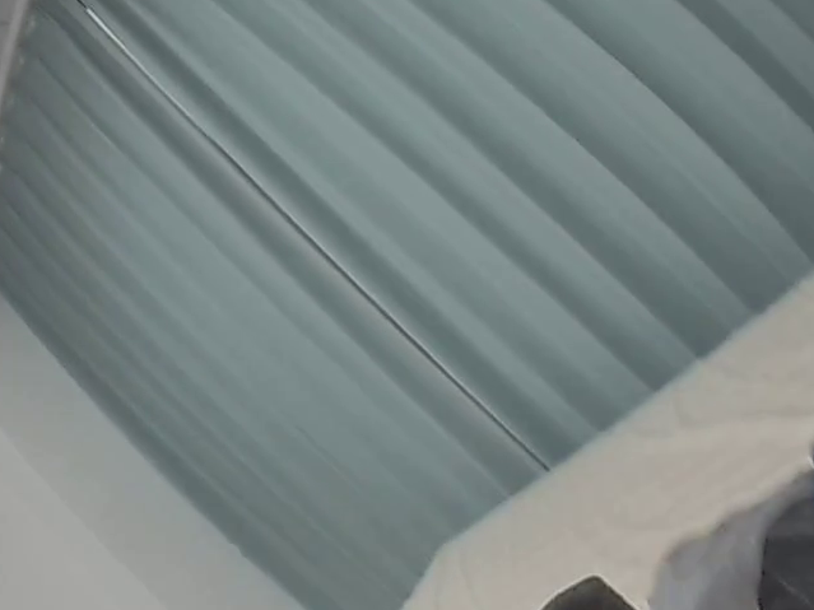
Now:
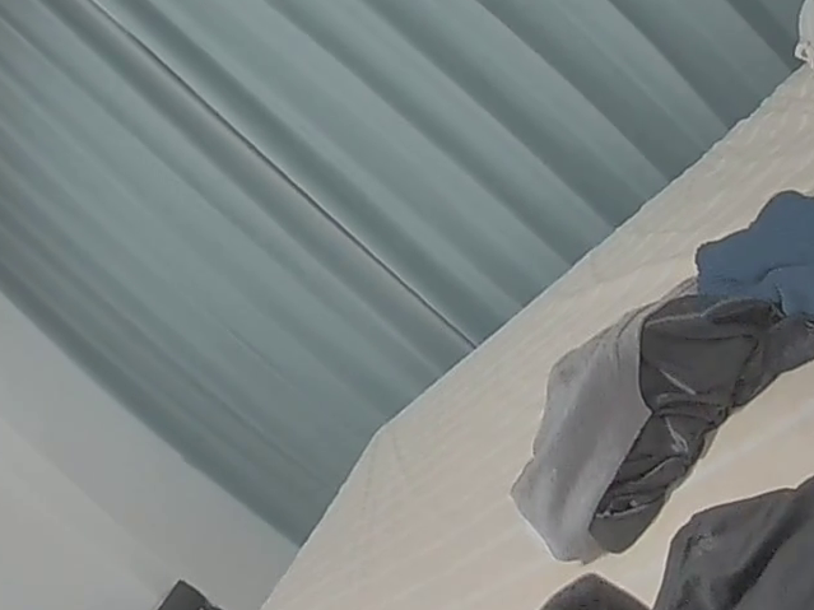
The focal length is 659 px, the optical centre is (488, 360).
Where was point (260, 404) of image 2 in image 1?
[323, 506]
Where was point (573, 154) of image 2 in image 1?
[653, 279]
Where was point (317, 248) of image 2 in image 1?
[390, 360]
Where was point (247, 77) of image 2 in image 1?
[327, 188]
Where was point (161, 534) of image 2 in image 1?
out of view
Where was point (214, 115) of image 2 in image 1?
[293, 223]
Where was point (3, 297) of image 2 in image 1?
[71, 379]
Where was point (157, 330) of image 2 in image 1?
[223, 426]
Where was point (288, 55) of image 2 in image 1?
[369, 170]
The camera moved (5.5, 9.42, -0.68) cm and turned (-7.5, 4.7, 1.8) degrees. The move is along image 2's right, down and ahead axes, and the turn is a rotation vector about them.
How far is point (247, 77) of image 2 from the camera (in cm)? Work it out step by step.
Same point in image 1: (327, 188)
Lens distortion: too large to triangulate
Depth by eye ≈ 177.3 cm
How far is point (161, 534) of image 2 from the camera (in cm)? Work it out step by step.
Same point in image 1: out of view, so can't triangulate
Depth by eye ≈ 269.8 cm
